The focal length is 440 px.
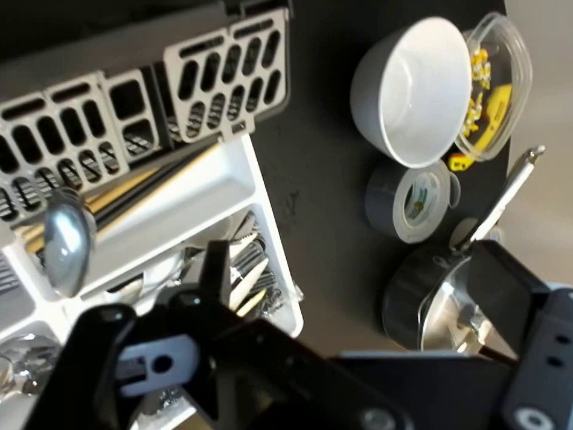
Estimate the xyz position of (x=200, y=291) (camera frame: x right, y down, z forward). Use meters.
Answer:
(-0.024, 0.021, 0.120)

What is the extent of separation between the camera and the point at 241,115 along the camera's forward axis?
1.008 ft

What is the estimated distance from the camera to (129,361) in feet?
0.344

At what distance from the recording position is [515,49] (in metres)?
0.641

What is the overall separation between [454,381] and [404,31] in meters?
0.450

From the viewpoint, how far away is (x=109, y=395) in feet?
0.271

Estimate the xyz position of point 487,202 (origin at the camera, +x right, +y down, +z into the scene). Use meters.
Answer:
(0.358, -0.022, 0.803)

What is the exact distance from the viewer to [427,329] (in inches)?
27.45

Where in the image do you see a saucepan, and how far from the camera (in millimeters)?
(404, 310), 681 millimeters

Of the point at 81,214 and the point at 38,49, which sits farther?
the point at 81,214

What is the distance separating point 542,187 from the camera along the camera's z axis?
877 mm

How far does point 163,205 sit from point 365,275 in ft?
1.130

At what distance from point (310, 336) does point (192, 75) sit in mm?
446

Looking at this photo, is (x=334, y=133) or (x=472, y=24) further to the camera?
(x=472, y=24)

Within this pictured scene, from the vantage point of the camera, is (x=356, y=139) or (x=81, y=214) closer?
(x=81, y=214)

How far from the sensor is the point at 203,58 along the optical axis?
0.263m

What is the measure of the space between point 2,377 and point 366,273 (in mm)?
467

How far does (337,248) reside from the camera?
60.7cm

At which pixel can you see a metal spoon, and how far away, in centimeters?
(69,239), 22.9 centimeters
